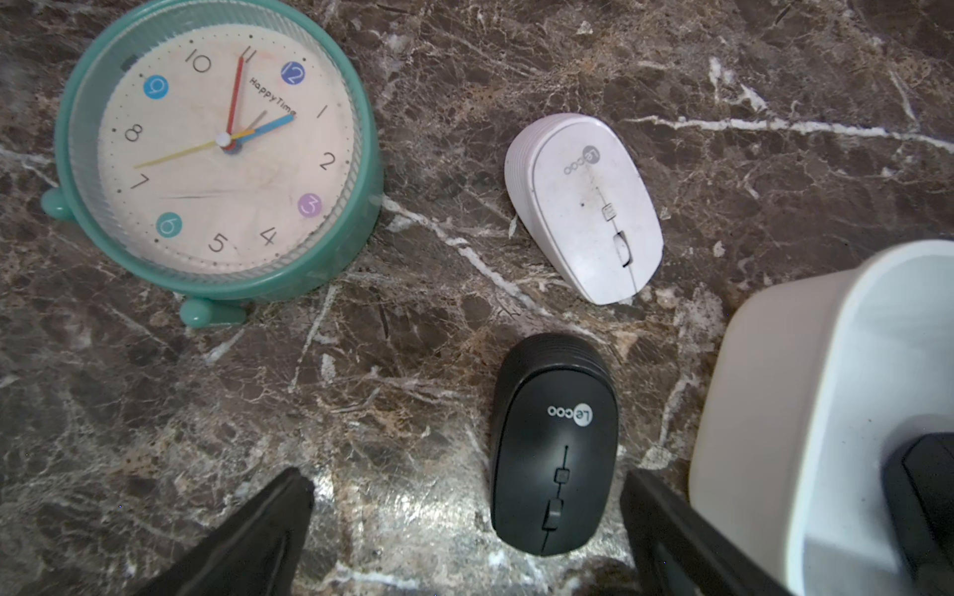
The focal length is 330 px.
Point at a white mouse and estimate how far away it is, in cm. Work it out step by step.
Pixel: (586, 207)
Endpoints: (540, 119), (632, 297)
Span in pixels = √((632 - 540)² + (297 - 119)²) = 200 px
Actual span ≈ 9.7 cm
Distance from the camera = focal length · actual span / span in pixels = 330 · 9.7 / 200 = 16.0 cm
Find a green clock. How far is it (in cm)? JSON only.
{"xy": [217, 150], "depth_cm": 14.5}
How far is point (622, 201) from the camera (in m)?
0.162
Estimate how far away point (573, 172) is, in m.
0.157
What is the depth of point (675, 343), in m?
0.187
